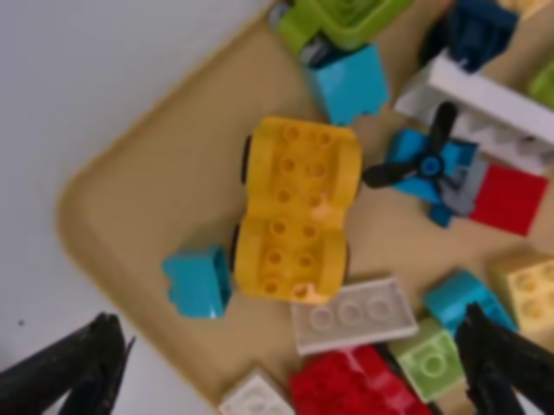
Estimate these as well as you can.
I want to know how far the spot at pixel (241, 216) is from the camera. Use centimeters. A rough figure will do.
20 centimeters.
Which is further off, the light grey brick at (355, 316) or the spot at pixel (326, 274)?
The light grey brick at (355, 316).
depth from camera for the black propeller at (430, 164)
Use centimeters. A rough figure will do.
18 centimeters.
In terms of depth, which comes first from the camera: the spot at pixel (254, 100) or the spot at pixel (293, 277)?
The spot at pixel (293, 277).
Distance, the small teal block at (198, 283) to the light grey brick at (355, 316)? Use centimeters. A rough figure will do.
9 centimeters.
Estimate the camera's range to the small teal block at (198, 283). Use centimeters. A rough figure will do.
18 centimeters.
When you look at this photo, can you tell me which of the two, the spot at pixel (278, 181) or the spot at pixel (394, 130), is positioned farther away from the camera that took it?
The spot at pixel (394, 130).
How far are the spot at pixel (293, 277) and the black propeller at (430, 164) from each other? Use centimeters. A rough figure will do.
9 centimeters.
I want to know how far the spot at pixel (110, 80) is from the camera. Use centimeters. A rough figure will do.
19 centimeters.
